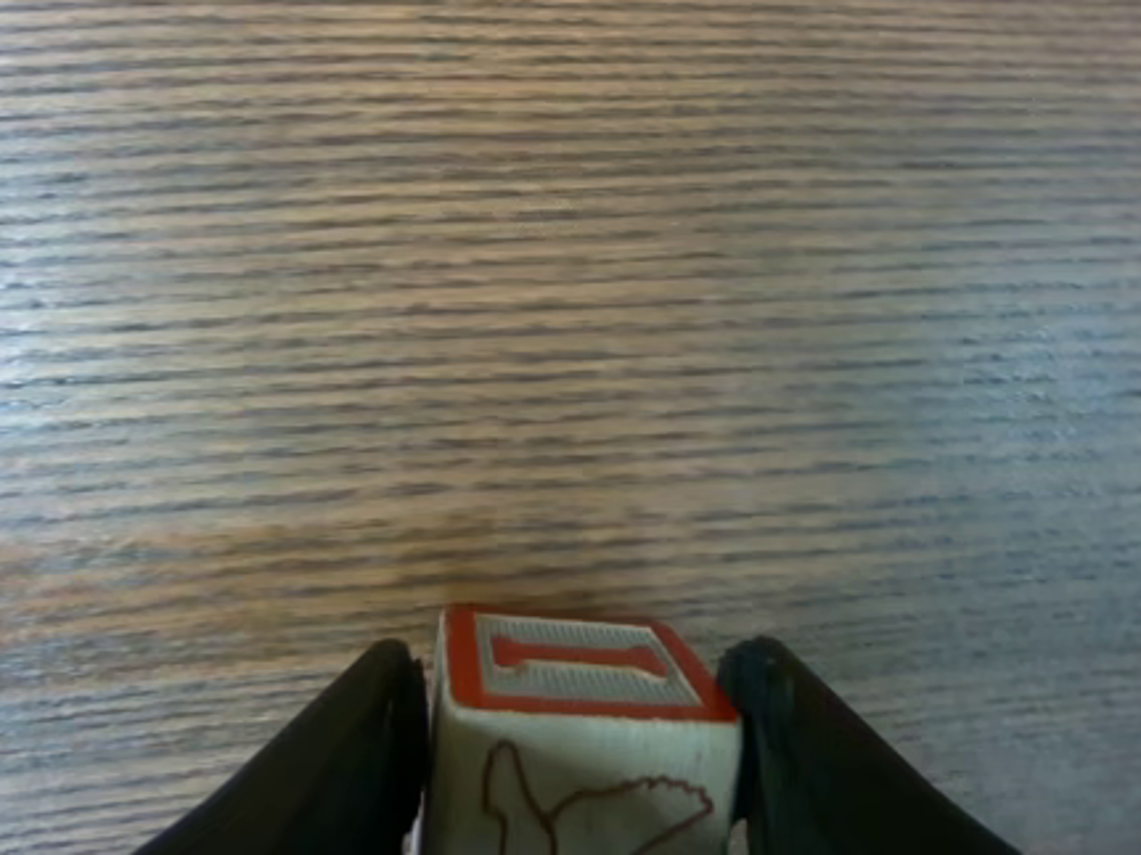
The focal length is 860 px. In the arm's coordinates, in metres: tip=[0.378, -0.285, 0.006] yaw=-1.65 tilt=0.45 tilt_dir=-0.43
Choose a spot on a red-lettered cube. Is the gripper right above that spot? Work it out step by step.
Red-lettered cube: pixel (583, 747)
Spot straight below the gripper: (573, 684)
Error right in the image ≈ -0.002 m
Error up in the image ≈ 0.001 m
Image right, in the arm's axes = (cos(yaw), sin(yaw)) = (cos(-1.65), sin(-1.65)) = (-0.079, -0.997)
Image up, in the arm's axes = (-sin(yaw), cos(yaw)) = (0.997, -0.079)
Move = error right × image right + error up × image up = -0.002 × (-0.079, -0.997) + 0.001 × (0.997, -0.079) = (0.001, 0.002) m
Goal = tip + move = (0.378, -0.285) + (0.001, 0.002) = (0.379, -0.283) m
Length of the move = √(0.001² + 0.002²) = 0.002 m
Lined up (within 0.02 m)? 0.002 < 0.02, so yes
